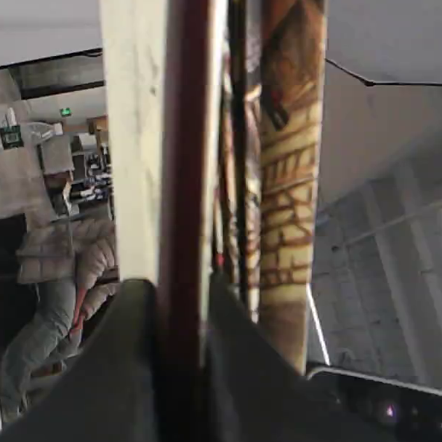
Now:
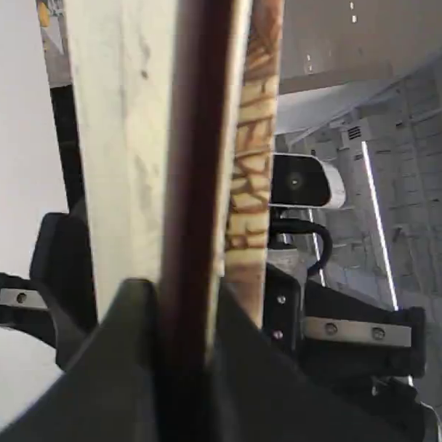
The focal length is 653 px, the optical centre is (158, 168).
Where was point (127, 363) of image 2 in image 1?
on the gripper
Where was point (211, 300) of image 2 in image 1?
on the gripper
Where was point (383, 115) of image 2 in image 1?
[319, 238]
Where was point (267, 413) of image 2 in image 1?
on the gripper
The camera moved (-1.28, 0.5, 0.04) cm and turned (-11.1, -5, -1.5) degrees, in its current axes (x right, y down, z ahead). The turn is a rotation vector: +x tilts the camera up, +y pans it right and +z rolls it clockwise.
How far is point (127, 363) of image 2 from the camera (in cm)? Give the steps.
Same point in image 1: it moves with the camera, so can't triangulate
Depth by eye ≈ 8.5 cm
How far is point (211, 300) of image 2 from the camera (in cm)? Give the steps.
Same point in image 1: it moves with the camera, so can't triangulate
Depth by eye ≈ 8.7 cm
